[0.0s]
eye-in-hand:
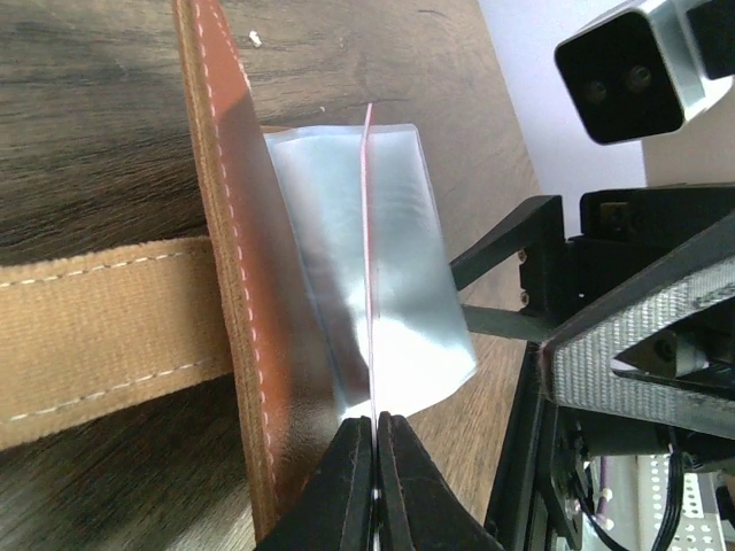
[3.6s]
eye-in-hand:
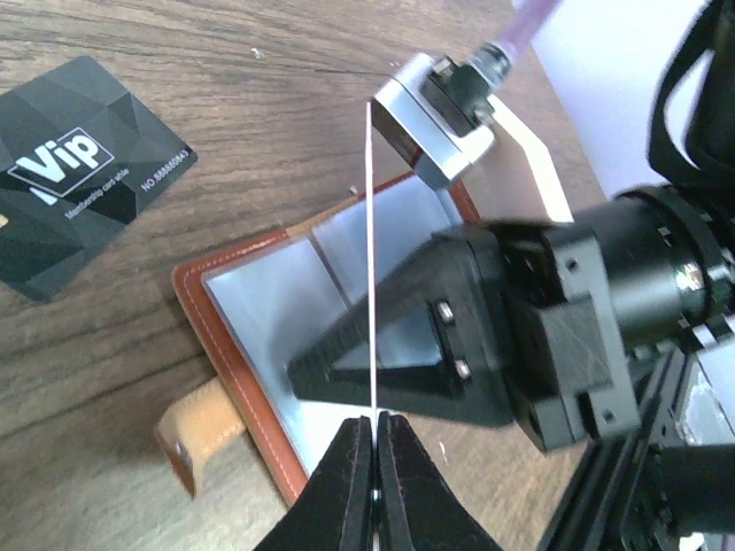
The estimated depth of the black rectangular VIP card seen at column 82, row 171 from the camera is 6.0 in.
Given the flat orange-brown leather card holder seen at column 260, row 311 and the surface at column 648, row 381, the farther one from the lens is the surface at column 648, row 381.
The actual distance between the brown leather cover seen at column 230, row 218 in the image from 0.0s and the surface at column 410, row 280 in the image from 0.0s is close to 3.2 in.
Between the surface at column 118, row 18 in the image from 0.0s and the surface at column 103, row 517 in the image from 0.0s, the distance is 4.3 in.
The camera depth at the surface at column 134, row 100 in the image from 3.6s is 6.9 in.
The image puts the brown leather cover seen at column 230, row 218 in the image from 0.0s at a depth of 3.3 in.
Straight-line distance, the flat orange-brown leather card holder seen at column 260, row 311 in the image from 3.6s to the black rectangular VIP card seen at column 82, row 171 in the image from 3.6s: 3.1 in.
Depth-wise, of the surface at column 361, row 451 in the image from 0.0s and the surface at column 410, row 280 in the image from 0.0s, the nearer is the surface at column 361, row 451 in the image from 0.0s.
